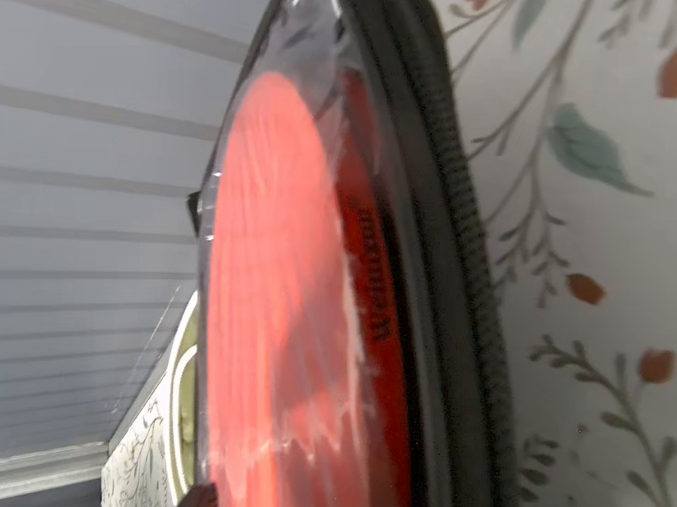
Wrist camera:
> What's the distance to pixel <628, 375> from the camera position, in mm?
110 mm
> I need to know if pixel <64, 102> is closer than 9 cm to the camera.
no
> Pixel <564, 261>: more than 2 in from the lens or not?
yes
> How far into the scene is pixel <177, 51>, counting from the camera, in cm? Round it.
22 cm
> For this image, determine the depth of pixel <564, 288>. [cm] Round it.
12 cm
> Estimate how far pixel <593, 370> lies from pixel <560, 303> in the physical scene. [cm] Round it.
2 cm
